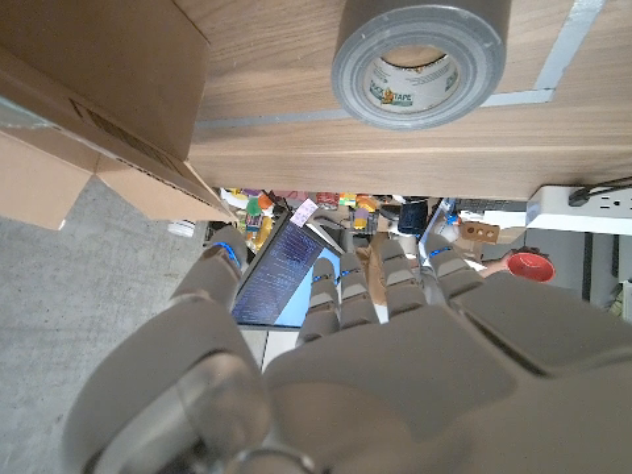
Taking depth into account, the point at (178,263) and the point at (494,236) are 141 centimetres apart.
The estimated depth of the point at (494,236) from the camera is 107 centimetres.
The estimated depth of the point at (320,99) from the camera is 39 centimetres.
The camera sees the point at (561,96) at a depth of 33 centimetres.
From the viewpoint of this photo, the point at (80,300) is 102 centimetres away.
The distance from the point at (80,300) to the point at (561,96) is 139 centimetres.
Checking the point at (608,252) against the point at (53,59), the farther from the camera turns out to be the point at (608,252).
